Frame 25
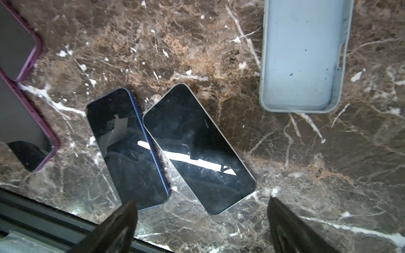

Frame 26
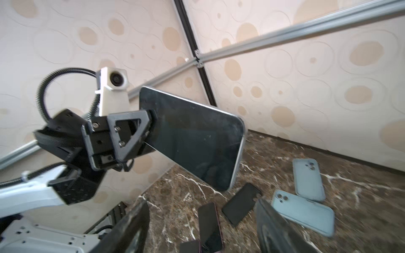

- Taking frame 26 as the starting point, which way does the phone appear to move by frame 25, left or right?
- left
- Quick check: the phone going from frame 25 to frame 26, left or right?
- right
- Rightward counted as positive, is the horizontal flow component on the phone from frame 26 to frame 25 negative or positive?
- negative
